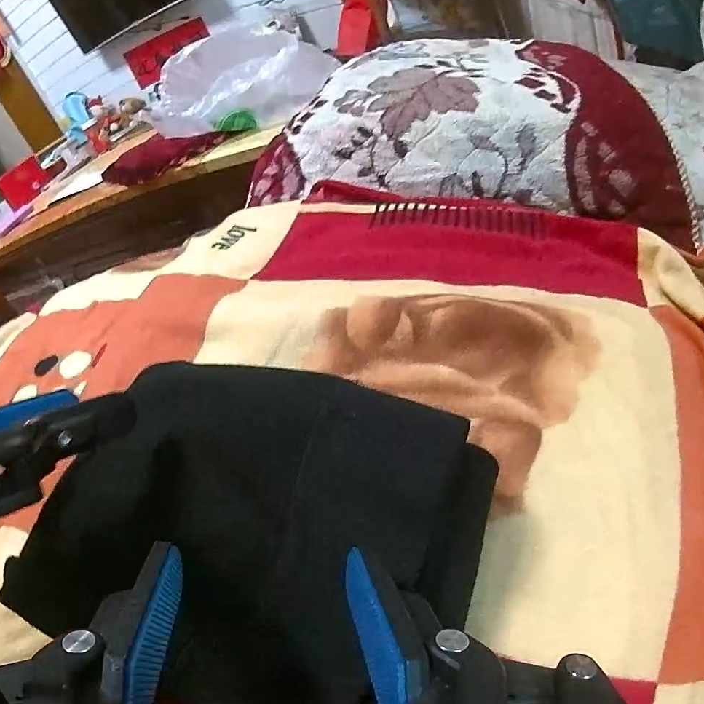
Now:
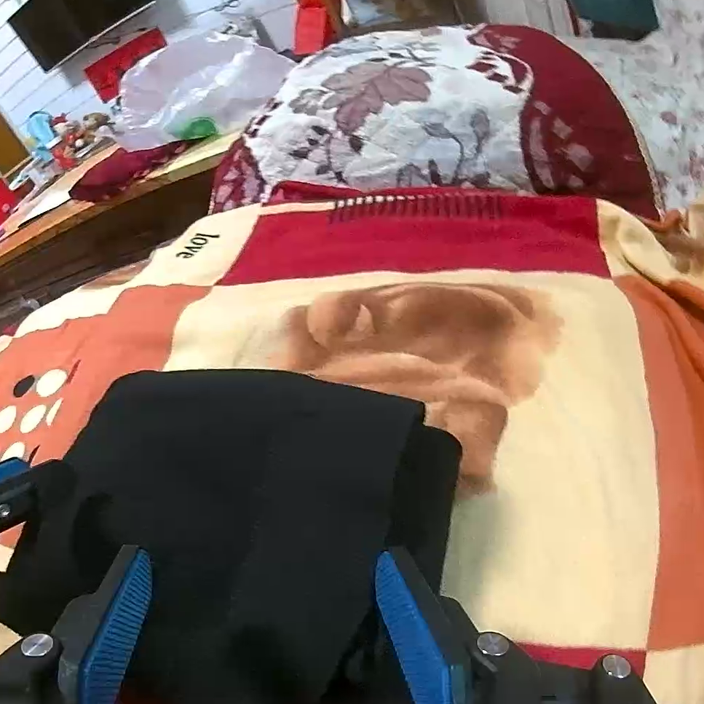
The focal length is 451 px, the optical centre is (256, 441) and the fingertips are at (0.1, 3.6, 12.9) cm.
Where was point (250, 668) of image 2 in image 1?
[277, 677]
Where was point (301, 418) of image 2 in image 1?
[338, 422]
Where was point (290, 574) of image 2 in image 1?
[327, 584]
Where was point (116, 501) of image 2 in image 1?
[143, 495]
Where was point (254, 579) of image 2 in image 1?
[288, 587]
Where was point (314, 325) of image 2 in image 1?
[353, 329]
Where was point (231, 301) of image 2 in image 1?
[268, 297]
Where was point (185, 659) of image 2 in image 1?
[211, 662]
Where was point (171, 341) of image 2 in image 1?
[203, 332]
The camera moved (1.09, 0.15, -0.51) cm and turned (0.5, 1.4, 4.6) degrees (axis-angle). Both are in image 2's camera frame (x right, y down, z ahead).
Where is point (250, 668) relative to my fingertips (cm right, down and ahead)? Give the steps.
Match in image 1: (277, 677)
Lens distortion: too large to triangulate
Depth by eye ≈ 13.3 cm
Right of the camera ≈ -0.2 cm
Down from the camera ≈ 7.4 cm
From the fingertips = (right, down, depth) - fingertips = (-0.2, 7.4, 13.3) - (0.1, 3.6, 12.9) = (-0.3, 3.8, 0.4) cm
Would closing now pinch that exact spot? no
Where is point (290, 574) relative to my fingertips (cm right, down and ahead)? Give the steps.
Match in image 1: (327, 584)
Lens distortion: too large to triangulate
Depth by eye ≈ 14.6 cm
Right of the camera ≈ 1.1 cm
Down from the camera ≈ 4.5 cm
From the fingertips = (right, down, depth) - fingertips = (1.1, 4.5, 14.6) - (0.1, 3.6, 12.9) = (1.0, 0.9, 1.7) cm
Would closing now pinch that exact spot? maybe
